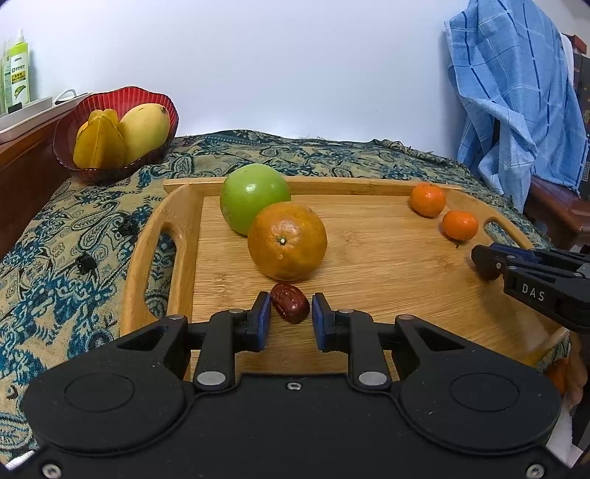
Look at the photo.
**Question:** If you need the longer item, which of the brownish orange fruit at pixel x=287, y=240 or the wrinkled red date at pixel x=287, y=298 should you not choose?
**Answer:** the wrinkled red date

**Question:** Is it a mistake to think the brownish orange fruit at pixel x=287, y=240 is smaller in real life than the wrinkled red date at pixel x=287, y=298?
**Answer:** yes

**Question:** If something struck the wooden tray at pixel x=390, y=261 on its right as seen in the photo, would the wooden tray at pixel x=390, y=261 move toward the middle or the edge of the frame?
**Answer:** the middle

